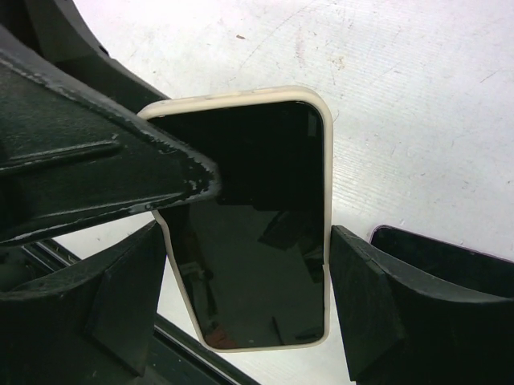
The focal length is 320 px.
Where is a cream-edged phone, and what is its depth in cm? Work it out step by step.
Location: (249, 249)
Endpoints: (163, 232), (331, 212)
Size in pixels = √((331 − 163)² + (232 − 212)²) = 169 px
Actual size ≈ 7.3 cm
Depth = focal length × actual size / size in pixels = 320 × 7.3 / 169 = 13.8 cm
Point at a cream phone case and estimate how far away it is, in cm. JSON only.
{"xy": [279, 94], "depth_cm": 10.9}
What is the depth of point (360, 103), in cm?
33.0
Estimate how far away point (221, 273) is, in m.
0.152
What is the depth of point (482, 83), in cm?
29.7
